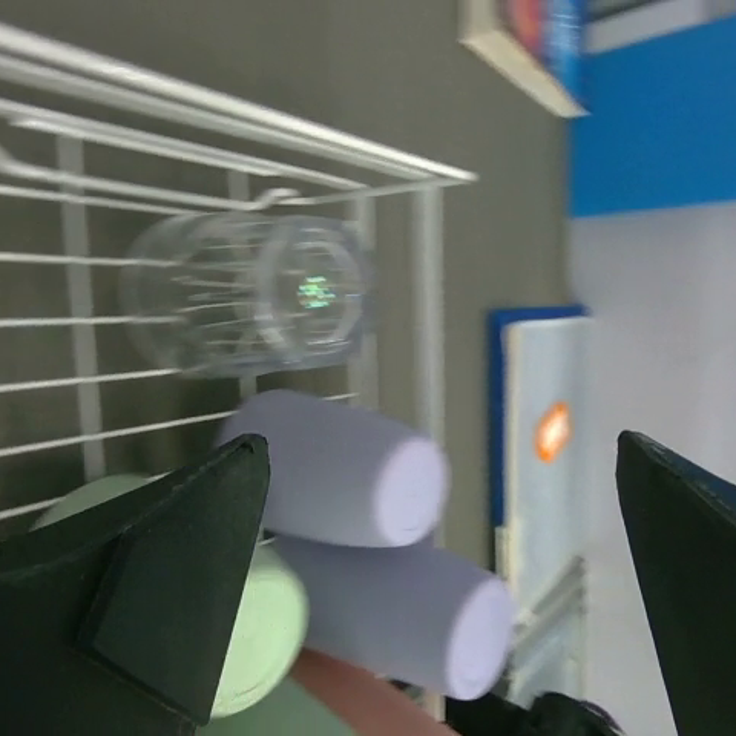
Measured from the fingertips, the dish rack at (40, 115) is 22.8 centimeters away.
